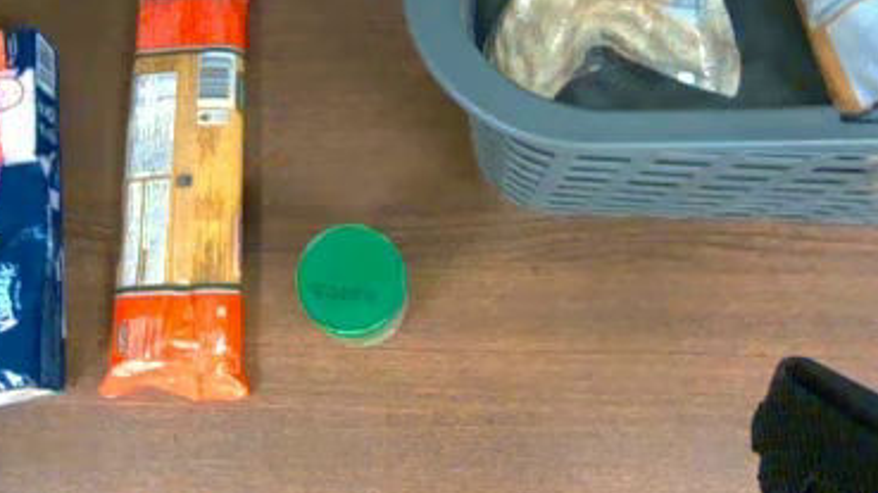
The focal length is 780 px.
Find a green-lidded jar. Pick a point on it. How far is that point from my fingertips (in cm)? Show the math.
Where the fingertips would meet: pixel (357, 413), depth ≈ 9.5 cm
Green-lidded jar: pixel (350, 270), depth ≈ 46.1 cm
Forward = object depth - fingertip depth = 46.1 - 9.5 = 36.6 cm
Right of the fingertips ≈ -0.8 cm
Down from the fingertips ≈ 4.4 cm
Straight-line distance = √(forward² + right² + down²) = √(36.6² + (-0.8)² + 4.4²) = 36.9 cm
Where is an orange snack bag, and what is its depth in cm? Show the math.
Position in the image: (177, 317)
Edges: (124, 190), (241, 191)
Apparent size = √((241 - 124)² + (191 - 190)²) = 117 px
Real size ≈ 8.4 cm
Distance from the camera = focal length × real size / apparent size = 780 × 8.4 / 117 = 56.0 cm
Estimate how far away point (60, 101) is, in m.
0.609
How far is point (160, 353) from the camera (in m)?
0.507
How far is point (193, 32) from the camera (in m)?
0.588
